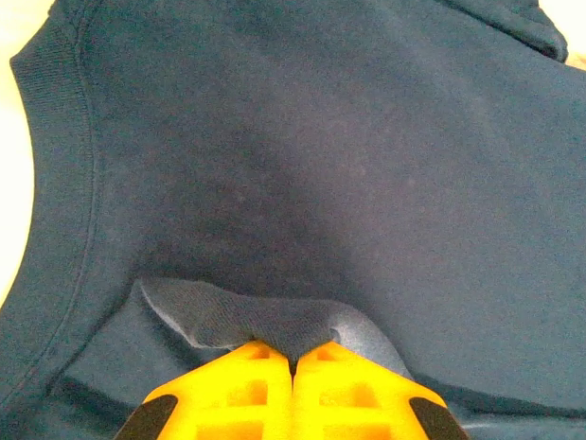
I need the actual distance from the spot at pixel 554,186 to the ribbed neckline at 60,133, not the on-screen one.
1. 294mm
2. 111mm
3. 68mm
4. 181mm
1.

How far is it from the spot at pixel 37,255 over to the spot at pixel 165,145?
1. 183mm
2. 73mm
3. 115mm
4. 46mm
2.

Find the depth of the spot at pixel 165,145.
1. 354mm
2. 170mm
2.

